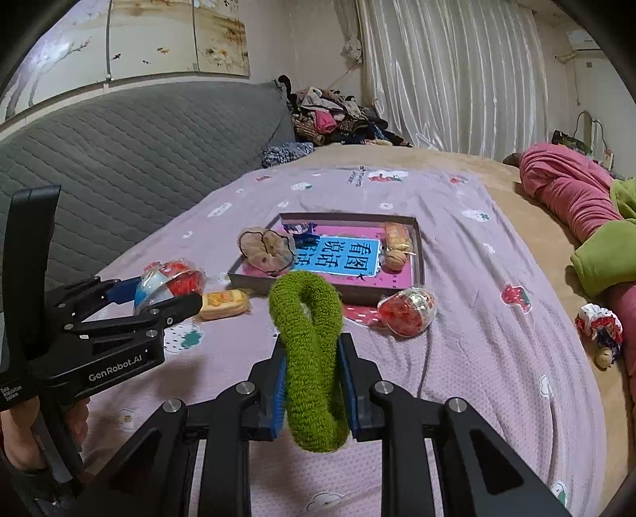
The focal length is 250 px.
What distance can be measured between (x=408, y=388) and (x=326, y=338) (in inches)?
6.35

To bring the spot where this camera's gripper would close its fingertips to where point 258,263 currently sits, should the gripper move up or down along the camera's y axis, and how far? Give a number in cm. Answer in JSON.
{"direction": "up", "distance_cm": 6.1}

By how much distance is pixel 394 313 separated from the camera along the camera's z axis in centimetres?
26.8

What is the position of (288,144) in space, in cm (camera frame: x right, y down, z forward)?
(-17.8, -87.2, 141.3)

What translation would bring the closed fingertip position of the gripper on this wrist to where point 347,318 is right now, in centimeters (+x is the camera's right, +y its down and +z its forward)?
(4.0, 1.7, 18.9)

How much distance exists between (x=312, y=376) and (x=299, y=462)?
0.469ft

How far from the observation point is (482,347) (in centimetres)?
23.5

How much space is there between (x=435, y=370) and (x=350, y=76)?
2.85 meters

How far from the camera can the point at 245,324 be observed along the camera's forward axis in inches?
12.91

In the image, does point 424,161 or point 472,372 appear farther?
point 424,161

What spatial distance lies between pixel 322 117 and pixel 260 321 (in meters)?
1.80

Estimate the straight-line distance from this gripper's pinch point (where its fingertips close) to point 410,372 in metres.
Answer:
0.15

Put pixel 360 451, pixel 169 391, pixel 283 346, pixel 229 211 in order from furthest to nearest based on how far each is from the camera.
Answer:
pixel 229 211, pixel 169 391, pixel 360 451, pixel 283 346

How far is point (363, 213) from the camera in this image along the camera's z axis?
496mm

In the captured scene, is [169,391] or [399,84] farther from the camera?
[399,84]

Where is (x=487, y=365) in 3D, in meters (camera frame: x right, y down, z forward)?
(0.195, 0.099, 0.214)

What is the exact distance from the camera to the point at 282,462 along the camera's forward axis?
169 mm

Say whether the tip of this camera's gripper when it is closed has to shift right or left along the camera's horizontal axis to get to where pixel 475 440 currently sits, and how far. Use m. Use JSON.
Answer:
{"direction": "right", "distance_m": 0.046}

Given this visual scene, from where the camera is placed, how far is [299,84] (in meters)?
2.08

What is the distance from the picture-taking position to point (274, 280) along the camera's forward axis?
1.186ft

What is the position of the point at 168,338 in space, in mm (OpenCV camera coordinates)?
(-216, 88, 304)

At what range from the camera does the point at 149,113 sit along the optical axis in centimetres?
59.3

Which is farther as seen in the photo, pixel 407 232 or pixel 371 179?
pixel 371 179

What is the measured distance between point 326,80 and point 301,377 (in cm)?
291.5

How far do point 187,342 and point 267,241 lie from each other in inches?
8.81

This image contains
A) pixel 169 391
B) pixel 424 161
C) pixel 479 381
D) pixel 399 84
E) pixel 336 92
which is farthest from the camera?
pixel 336 92

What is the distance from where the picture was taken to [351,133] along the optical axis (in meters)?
1.67
